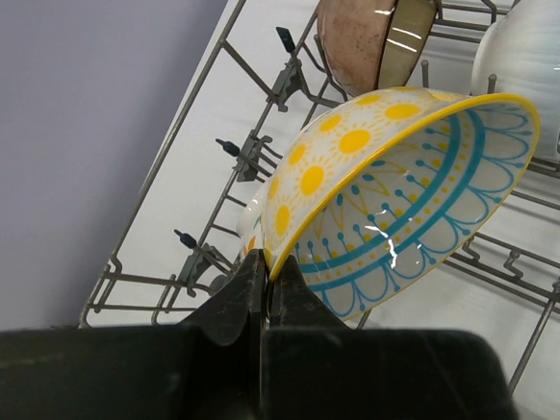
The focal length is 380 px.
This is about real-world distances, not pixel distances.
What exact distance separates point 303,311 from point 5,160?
43.4 cm

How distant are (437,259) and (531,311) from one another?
141 mm

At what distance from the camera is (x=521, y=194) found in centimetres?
28.3

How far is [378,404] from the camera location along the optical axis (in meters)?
0.03

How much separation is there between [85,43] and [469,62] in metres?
0.40

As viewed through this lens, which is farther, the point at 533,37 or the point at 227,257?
the point at 227,257

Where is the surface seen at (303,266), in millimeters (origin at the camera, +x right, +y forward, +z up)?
(11, 178, -27)

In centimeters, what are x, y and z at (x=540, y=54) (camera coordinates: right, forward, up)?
(14.4, 20.5, 8.6)

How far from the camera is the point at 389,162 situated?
181 millimetres

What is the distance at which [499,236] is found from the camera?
28.8 centimetres

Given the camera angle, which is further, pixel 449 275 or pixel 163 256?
pixel 163 256

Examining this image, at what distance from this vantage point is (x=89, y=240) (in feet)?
1.67

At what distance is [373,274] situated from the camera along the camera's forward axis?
19.3 cm

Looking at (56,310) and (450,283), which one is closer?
(450,283)

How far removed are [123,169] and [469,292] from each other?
438mm

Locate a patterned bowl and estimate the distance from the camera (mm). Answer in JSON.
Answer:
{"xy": [403, 196], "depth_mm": 190}

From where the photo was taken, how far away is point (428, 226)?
189 mm

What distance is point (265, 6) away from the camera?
18.72 inches
